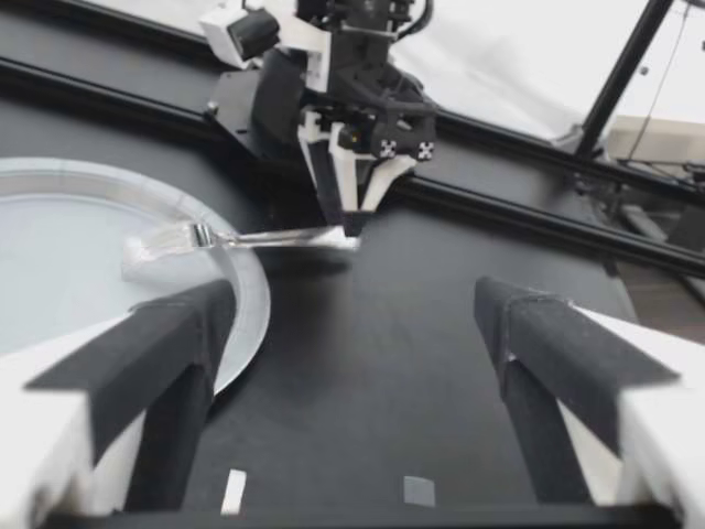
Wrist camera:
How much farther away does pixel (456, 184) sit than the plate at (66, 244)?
Approximately 7.5 in.
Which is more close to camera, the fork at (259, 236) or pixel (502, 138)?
The fork at (259, 236).
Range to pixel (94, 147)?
Approximately 22.6 in.
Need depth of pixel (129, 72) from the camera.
Approximately 26.8 in.
